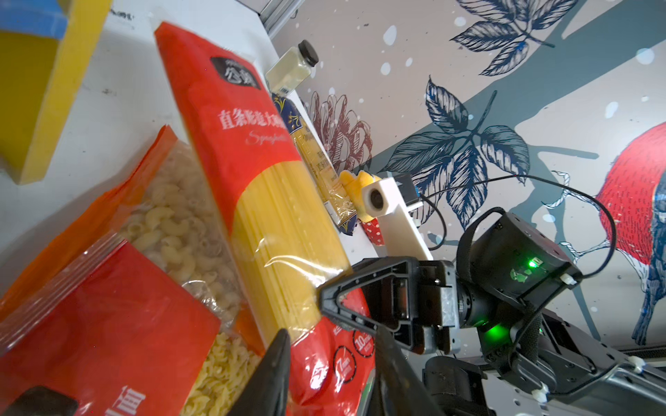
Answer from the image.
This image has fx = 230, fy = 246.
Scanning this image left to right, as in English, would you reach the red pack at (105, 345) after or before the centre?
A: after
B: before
B
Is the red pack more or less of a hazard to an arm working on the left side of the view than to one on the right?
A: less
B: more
B
